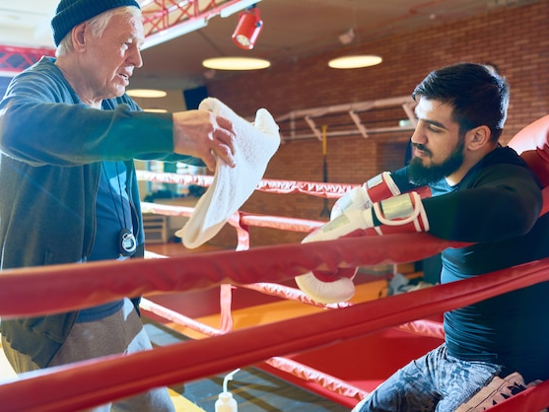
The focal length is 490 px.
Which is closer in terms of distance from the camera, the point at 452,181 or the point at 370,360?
the point at 452,181

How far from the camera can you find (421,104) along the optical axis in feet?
4.19

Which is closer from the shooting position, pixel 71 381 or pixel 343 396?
pixel 71 381

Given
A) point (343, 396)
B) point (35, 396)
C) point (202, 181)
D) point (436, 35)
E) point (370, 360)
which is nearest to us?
point (35, 396)

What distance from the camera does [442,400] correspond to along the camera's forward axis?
118cm

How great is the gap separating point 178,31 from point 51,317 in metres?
4.60

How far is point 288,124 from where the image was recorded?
908 centimetres

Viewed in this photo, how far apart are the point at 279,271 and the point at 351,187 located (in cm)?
133

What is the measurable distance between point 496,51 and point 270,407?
17.0 feet

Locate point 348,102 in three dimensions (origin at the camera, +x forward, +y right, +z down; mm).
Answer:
(7899, 1184, -1664)

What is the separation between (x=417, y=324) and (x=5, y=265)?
4.36 ft

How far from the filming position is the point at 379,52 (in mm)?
7328

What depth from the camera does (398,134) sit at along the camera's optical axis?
7145 millimetres

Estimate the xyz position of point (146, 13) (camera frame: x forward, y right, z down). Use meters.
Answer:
(5.79, -1.50, -2.25)

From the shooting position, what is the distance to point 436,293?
91cm

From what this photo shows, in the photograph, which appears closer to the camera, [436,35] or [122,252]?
[122,252]

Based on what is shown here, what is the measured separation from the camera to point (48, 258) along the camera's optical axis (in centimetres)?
100

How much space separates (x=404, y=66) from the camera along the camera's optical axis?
6980 mm

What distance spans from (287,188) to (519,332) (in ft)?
4.49

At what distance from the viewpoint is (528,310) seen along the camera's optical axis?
3.84 ft

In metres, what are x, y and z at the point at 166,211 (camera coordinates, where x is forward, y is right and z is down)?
(3.03, -0.66, 0.03)

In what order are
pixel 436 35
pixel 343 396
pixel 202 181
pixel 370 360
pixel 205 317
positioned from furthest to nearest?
1. pixel 436 35
2. pixel 205 317
3. pixel 370 360
4. pixel 202 181
5. pixel 343 396

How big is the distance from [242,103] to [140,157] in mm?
9228
